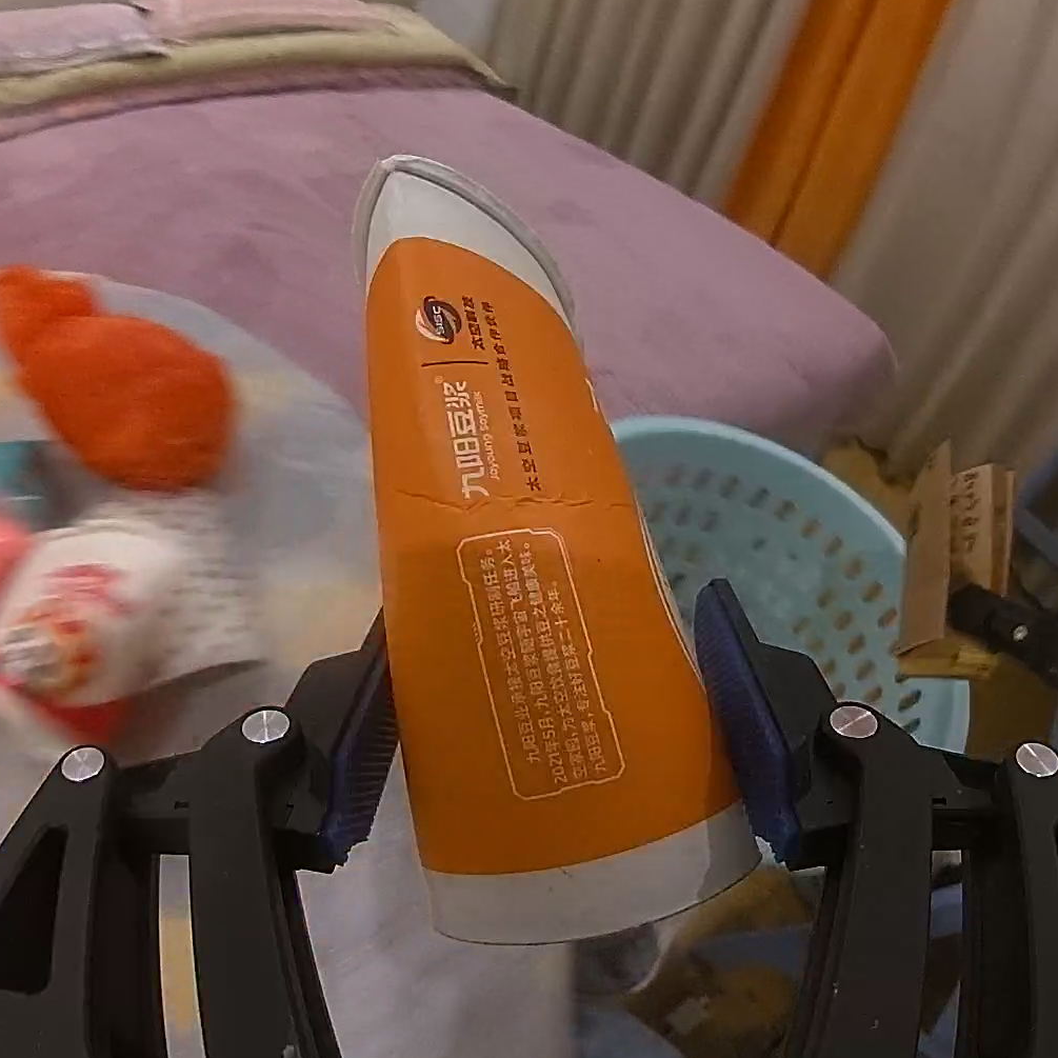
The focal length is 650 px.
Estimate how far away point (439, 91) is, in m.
1.594
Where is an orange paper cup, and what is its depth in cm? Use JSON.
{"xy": [533, 585], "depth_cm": 9.8}
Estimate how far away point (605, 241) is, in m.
1.024
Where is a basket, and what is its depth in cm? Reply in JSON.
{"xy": [785, 543], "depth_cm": 41.2}
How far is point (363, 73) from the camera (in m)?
1.446
